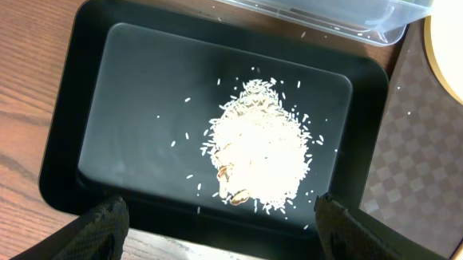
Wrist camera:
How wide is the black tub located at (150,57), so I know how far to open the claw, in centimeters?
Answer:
Approx. 19.1cm.
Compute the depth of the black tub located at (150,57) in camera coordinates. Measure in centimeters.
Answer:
Approx. 25.2cm.
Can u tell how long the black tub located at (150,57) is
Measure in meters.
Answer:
Approx. 0.273m.
